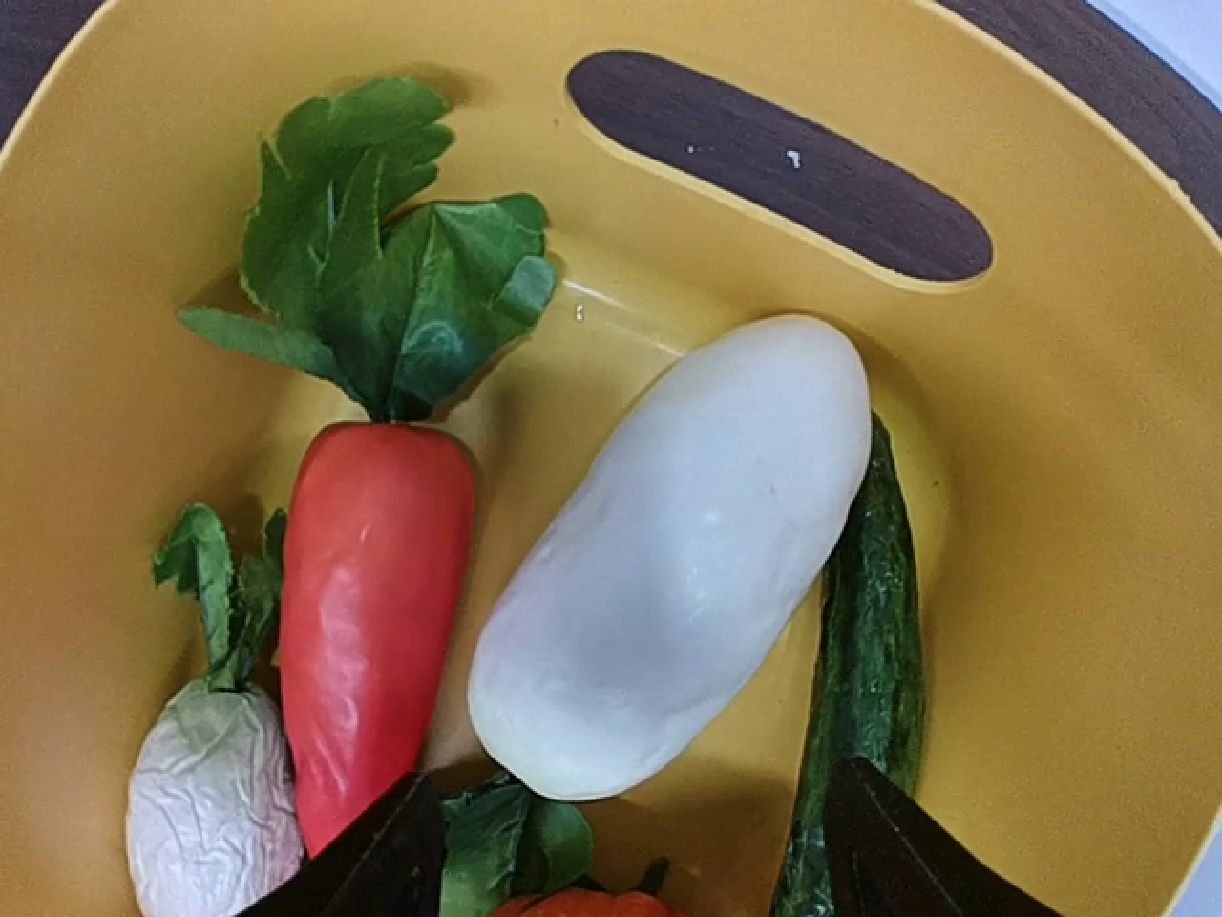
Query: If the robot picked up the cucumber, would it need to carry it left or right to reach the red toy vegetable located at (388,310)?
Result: left
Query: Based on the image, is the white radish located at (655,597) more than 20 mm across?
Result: Yes.
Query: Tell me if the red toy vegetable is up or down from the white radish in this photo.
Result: up
